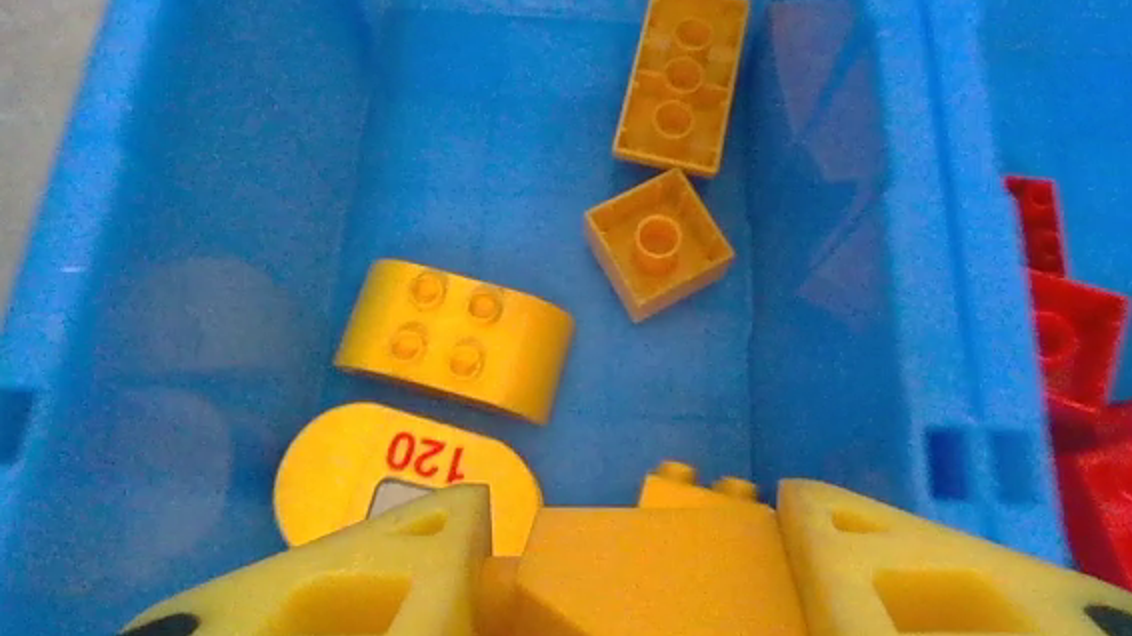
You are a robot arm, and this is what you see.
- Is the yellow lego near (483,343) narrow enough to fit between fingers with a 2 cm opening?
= nope
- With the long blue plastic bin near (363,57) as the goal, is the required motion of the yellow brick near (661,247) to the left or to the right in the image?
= left
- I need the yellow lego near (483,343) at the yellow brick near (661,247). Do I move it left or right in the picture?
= right
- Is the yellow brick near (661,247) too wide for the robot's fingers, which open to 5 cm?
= nope
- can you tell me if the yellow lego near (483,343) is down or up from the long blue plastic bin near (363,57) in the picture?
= down
